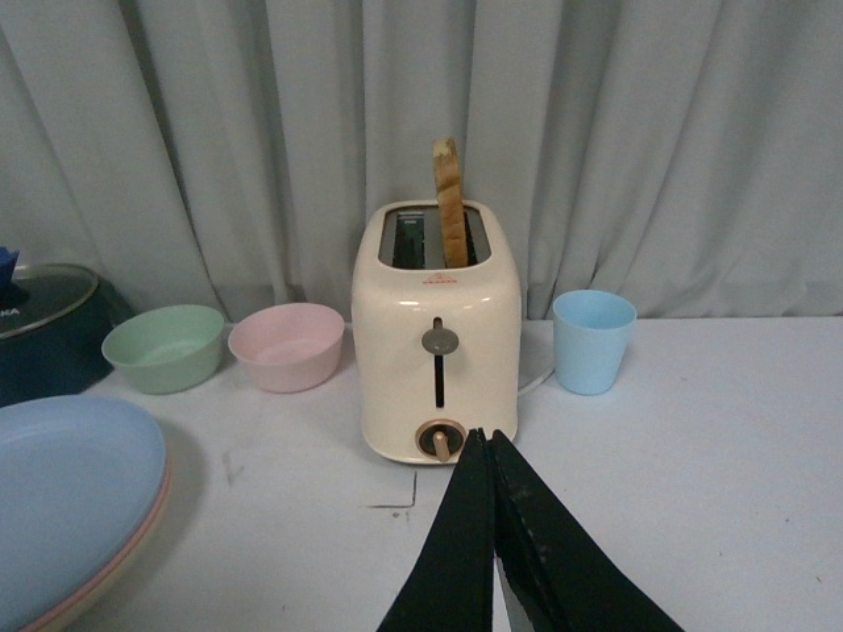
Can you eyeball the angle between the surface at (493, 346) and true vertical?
5 deg
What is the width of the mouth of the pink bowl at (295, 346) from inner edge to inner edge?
11 centimeters
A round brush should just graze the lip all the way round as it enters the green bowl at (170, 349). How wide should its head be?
11 centimeters
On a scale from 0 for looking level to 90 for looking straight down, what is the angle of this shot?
31 deg
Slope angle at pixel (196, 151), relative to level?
89 deg
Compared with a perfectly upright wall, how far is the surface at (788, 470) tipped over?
90 deg
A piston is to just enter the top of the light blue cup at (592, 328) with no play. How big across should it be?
7 centimeters
